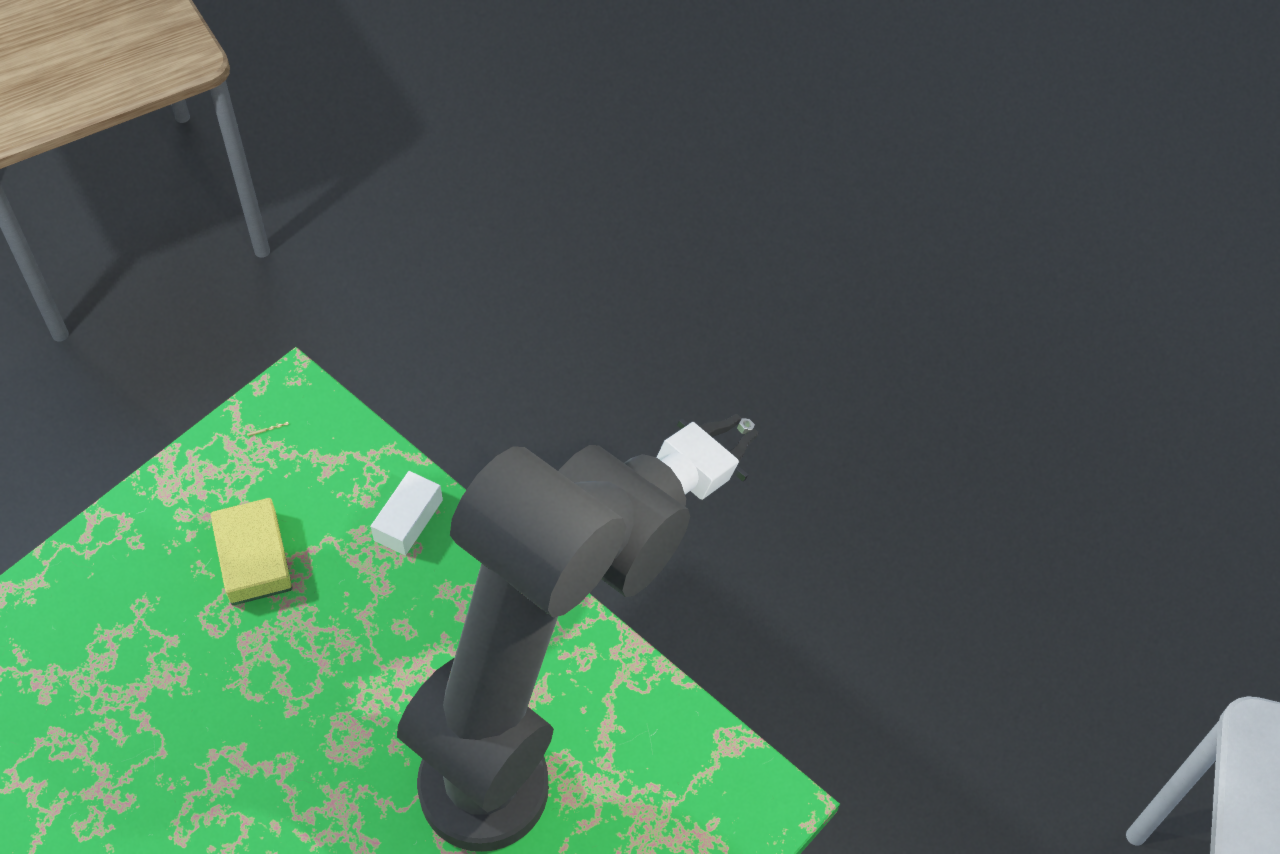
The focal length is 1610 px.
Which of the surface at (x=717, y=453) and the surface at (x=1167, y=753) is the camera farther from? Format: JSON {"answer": "surface at (x=1167, y=753)"}
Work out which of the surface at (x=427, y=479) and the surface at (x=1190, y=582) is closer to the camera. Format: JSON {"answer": "surface at (x=427, y=479)"}
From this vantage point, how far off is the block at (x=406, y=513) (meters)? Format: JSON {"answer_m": 1.89}
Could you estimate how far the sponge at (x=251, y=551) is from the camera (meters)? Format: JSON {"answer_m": 1.86}
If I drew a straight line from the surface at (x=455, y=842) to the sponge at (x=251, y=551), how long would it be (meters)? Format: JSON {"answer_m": 0.42}
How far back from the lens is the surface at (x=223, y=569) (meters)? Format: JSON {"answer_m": 1.85}
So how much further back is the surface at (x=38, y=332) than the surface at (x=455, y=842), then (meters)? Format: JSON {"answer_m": 1.12}
